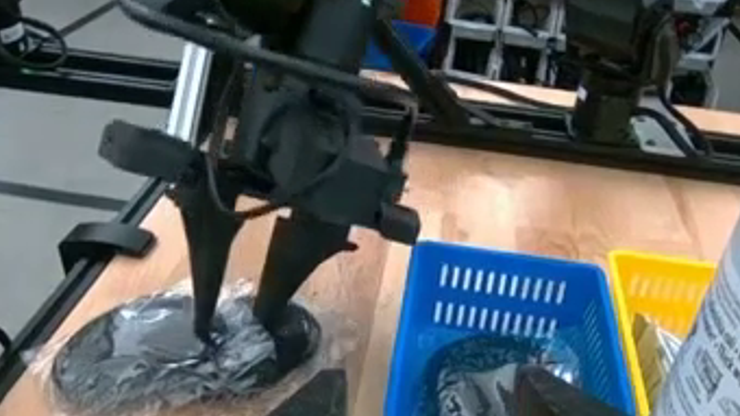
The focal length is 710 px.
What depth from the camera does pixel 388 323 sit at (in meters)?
0.443

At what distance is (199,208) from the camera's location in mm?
358

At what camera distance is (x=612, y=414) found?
0.278 feet

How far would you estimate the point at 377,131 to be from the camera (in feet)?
2.231

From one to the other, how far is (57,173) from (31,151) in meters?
0.198

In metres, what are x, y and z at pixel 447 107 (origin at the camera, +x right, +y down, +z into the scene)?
(0.070, -0.090, 0.657)

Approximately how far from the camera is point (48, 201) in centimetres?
212.1

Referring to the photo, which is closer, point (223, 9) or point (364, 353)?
point (223, 9)

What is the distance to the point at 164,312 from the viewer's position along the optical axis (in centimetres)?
39.7

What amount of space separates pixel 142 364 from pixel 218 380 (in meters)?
0.044

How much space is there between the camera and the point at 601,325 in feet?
1.253

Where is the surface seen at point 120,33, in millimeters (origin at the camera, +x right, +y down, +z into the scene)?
(-1154, -798, 3307)

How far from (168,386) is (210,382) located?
0.022 meters

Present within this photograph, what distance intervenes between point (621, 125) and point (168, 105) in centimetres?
43.1

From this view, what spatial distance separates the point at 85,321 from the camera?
0.421 m

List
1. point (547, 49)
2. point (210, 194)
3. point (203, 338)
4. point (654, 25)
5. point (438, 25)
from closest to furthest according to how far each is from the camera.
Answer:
point (210, 194)
point (203, 338)
point (654, 25)
point (547, 49)
point (438, 25)

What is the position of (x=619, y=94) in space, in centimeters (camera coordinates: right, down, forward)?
(22.2, -10.0, 64.2)

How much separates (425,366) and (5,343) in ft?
0.791

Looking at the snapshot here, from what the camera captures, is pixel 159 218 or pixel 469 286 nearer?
pixel 469 286

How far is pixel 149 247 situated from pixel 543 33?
1907 millimetres

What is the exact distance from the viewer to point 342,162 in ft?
1.071

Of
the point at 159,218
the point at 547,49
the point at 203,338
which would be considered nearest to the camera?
the point at 203,338

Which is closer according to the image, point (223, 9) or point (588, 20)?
point (223, 9)
